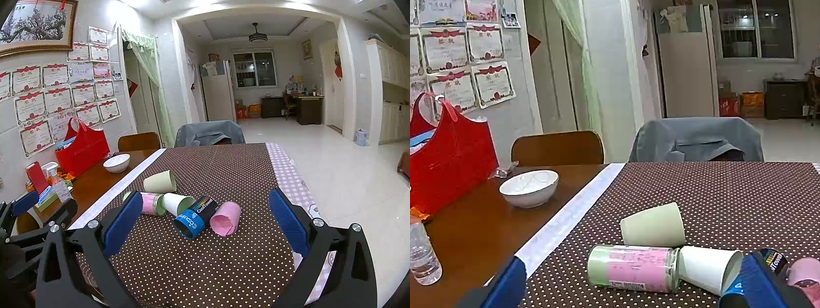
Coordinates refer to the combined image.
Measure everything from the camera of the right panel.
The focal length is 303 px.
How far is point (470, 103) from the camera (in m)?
1.186
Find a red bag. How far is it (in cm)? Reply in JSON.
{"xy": [446, 162], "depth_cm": 83.8}
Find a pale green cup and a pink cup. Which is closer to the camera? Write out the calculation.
Pale green cup: pixel (654, 225), depth ≈ 50.4 cm
Pink cup: pixel (808, 283), depth ≈ 32.4 cm
Comparison: 32.4 < 50.4
Closer to the camera: pink cup
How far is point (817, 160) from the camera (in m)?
2.624
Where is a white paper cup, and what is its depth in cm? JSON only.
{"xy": [709, 268], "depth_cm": 38.9}
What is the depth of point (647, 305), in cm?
41.0
